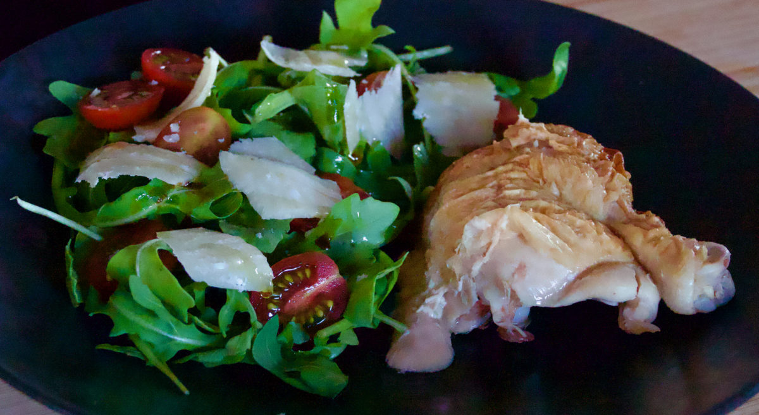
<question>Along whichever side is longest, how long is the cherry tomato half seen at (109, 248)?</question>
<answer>3.3 cm.</answer>
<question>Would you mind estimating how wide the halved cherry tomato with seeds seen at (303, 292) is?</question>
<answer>2.6 cm or so.</answer>
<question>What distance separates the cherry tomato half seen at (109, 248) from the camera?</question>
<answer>24.6 cm, roughly.</answer>
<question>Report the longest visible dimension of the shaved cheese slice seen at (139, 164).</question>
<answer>I'd put the shaved cheese slice seen at (139, 164) at 4.0 cm.</answer>
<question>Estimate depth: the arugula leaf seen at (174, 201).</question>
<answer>It's 24.6 cm away.</answer>
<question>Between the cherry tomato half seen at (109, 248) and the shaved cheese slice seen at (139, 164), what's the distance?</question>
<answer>It comes to 3.0 cm.</answer>
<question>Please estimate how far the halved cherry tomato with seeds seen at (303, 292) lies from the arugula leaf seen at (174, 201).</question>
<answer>roughly 5.5 cm</answer>
